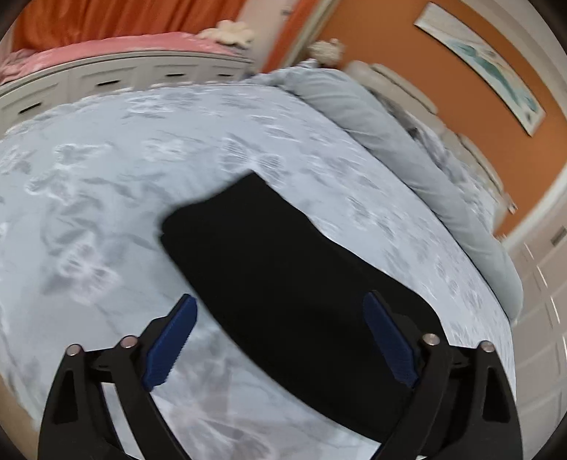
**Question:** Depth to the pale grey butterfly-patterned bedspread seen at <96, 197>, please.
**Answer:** ~198 mm

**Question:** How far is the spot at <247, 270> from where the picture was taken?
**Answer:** ~228 mm

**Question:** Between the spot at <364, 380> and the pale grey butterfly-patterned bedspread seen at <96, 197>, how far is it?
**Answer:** ~375 mm

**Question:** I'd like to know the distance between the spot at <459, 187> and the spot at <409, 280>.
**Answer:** ~1039 mm

